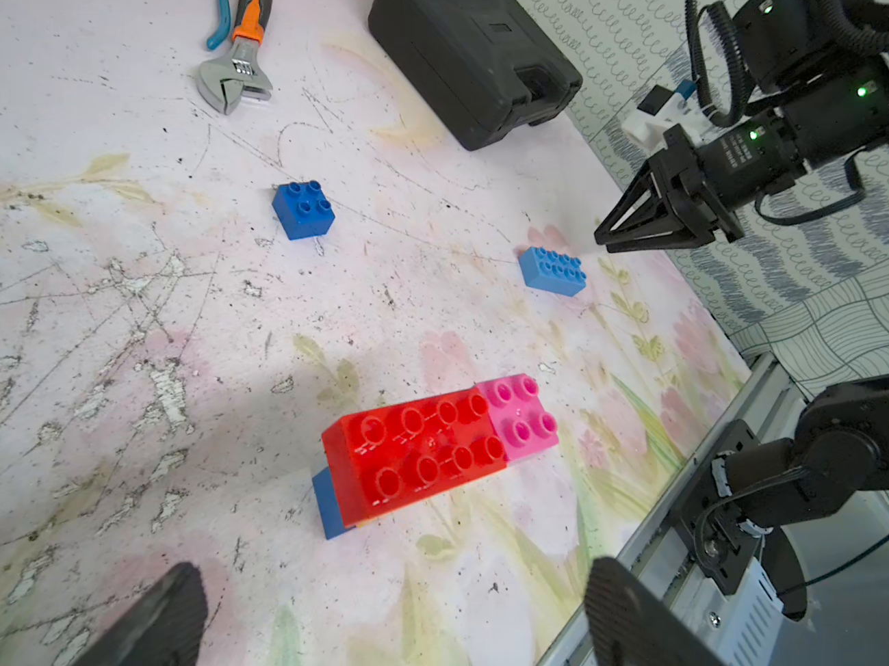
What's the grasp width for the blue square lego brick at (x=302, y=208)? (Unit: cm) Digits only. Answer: 3.5
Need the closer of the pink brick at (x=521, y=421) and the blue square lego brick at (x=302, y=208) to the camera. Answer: pink brick
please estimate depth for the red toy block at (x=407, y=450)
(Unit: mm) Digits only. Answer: 160
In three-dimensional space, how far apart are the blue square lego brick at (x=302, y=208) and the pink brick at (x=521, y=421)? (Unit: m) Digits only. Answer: 0.209
